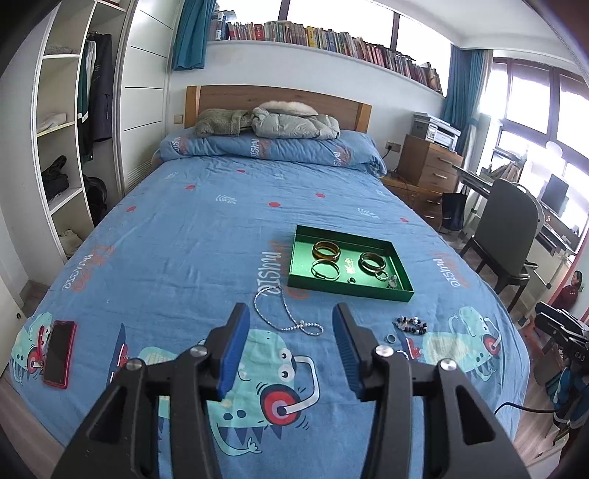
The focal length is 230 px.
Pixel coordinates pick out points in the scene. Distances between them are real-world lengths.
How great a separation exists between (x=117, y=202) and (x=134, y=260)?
113.7 centimetres

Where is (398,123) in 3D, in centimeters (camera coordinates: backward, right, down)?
(-175.3, 102.1, -119.3)

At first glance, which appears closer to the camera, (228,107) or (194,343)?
(194,343)

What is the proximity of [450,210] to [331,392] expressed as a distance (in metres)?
1.970

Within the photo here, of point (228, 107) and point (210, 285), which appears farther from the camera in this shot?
point (228, 107)

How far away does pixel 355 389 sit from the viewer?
0.070 m

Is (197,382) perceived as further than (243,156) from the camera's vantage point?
No

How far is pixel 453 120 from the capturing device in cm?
157.7

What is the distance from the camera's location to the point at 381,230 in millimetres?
794

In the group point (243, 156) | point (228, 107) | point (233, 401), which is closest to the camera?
point (233, 401)

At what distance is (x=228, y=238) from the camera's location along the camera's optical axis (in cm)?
60.1

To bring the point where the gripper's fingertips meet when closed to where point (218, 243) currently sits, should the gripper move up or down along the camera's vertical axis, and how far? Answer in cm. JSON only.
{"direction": "up", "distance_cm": 4.7}

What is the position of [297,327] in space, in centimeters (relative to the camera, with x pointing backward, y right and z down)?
(-40.3, 1.1, 14.8)

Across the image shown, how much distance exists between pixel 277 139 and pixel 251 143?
0.548 ft

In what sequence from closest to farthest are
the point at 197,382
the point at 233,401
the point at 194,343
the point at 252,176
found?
the point at 197,382, the point at 233,401, the point at 194,343, the point at 252,176

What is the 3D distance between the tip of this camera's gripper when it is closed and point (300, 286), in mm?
354

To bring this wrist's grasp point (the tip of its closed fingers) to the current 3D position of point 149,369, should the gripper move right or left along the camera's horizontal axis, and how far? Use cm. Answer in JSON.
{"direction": "left", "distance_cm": 5.6}

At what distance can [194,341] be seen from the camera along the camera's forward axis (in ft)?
1.141

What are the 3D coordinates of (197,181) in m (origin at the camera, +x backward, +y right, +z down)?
(-0.934, -0.425, -0.303)

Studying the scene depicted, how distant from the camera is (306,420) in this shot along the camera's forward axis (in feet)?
0.876

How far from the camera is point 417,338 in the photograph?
40.2 centimetres

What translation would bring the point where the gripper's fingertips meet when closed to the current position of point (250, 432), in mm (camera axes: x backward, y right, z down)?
(-111, -59, 230)

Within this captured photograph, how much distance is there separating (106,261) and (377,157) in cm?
164.5

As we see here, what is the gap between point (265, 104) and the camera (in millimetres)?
1351

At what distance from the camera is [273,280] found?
19.37 inches

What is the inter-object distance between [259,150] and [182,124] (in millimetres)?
943

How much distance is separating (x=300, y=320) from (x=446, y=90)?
2641 mm
